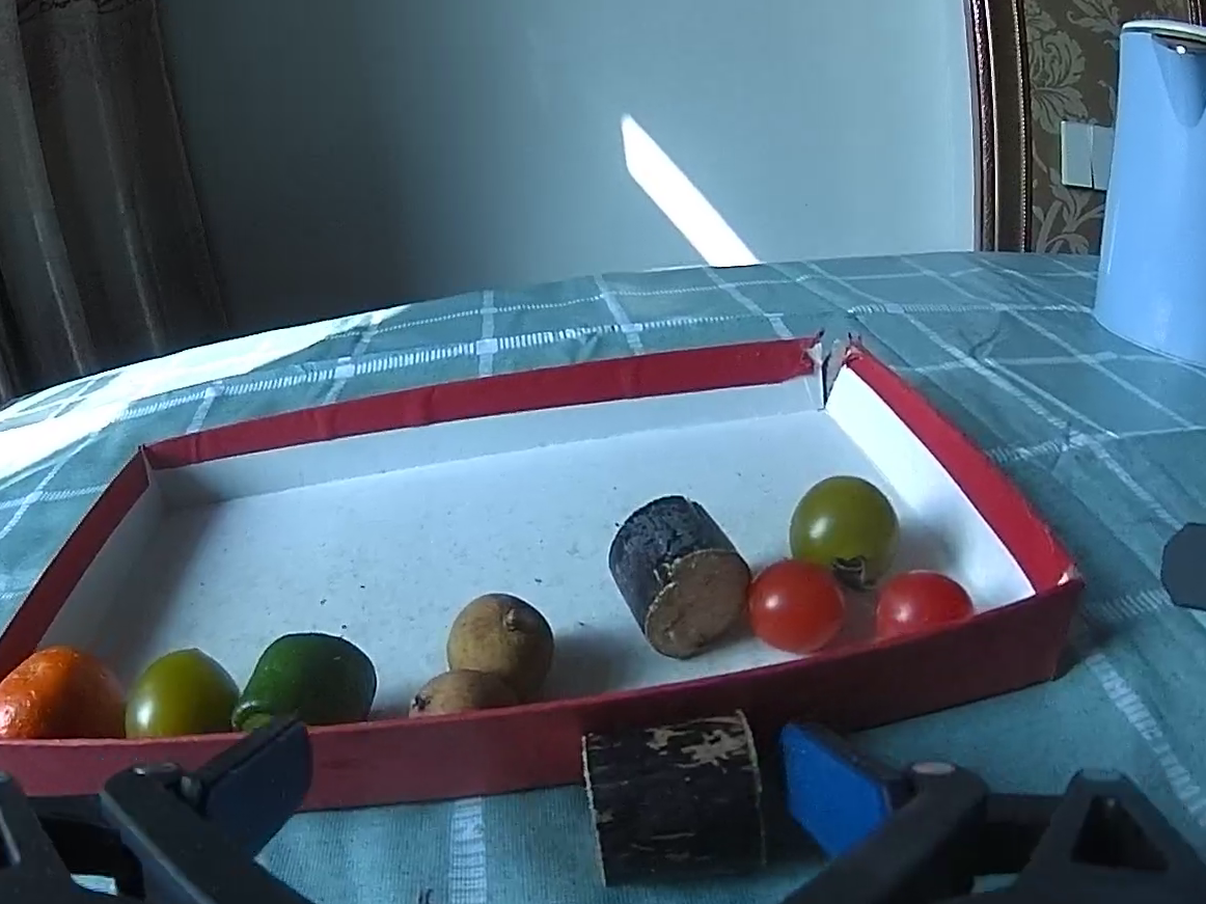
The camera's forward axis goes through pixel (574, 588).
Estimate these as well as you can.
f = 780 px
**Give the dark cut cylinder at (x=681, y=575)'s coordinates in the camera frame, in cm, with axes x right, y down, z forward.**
(3.5, 1.0, 20.0)

